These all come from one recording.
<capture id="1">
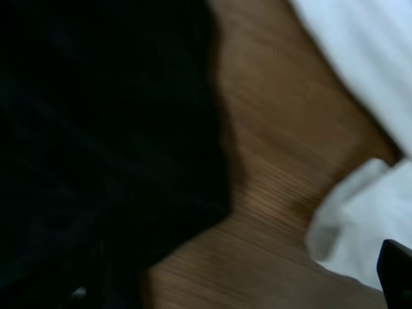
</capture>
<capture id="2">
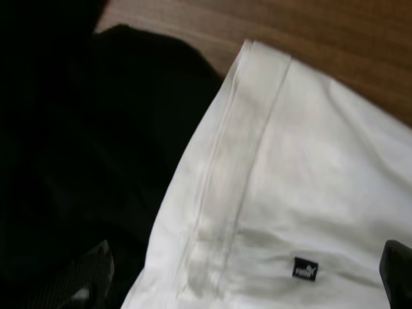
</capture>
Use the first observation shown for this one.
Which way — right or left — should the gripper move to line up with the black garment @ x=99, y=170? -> left
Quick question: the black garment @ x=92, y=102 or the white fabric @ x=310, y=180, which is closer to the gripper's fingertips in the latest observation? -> the white fabric
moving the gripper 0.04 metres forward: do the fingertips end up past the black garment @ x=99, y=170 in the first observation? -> no
